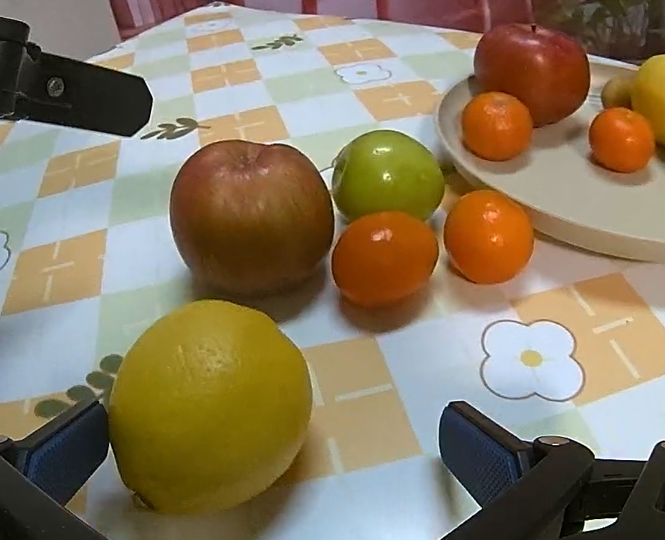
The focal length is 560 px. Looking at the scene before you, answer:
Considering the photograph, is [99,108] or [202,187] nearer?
[99,108]

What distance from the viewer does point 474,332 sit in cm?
20.5

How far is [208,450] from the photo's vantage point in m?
0.116

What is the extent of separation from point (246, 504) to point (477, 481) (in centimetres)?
7.8

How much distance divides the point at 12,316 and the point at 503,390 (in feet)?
0.723

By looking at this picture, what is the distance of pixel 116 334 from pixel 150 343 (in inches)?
4.23

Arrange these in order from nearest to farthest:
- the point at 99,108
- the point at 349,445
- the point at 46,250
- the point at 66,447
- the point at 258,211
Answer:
the point at 66,447
the point at 99,108
the point at 349,445
the point at 258,211
the point at 46,250

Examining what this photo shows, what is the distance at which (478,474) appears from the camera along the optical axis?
4.45 inches

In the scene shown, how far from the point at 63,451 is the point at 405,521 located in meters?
0.098

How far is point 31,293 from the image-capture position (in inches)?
9.75

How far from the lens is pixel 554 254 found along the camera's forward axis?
23.3 cm

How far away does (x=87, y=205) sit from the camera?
0.302 metres

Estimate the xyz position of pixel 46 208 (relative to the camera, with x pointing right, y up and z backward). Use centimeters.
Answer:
(-17.3, 3.9, -30.7)

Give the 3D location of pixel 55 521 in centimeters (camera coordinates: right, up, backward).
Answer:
(-3.6, -3.4, -6.2)

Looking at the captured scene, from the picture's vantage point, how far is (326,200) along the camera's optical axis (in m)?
0.216

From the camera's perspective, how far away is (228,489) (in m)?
0.121

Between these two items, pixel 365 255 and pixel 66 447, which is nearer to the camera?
pixel 66 447

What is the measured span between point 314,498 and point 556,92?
241mm

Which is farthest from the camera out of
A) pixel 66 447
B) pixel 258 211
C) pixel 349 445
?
pixel 258 211

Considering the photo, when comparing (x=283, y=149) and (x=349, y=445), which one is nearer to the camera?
(x=349, y=445)

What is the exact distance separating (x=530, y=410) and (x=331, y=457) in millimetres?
69

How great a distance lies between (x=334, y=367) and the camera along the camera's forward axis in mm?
199

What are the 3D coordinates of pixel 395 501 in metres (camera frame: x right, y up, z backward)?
(0.020, -0.069, -0.157)
